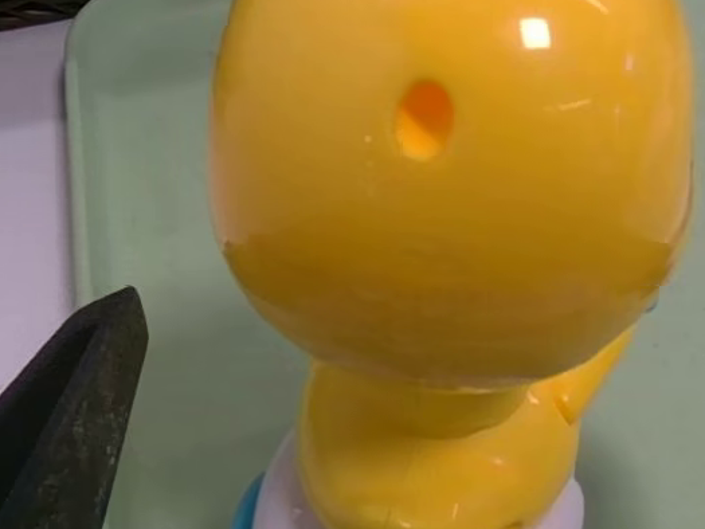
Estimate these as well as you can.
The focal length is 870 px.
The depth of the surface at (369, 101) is 0.067 meters.
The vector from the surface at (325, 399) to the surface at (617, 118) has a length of 0.066 meters.
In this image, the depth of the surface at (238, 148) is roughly 0.076 meters.
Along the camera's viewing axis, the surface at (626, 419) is 0.170 meters out.
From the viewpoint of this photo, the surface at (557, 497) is 0.124 meters away.
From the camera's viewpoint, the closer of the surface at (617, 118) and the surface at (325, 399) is the surface at (617, 118).
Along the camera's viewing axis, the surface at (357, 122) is 0.068 meters out.
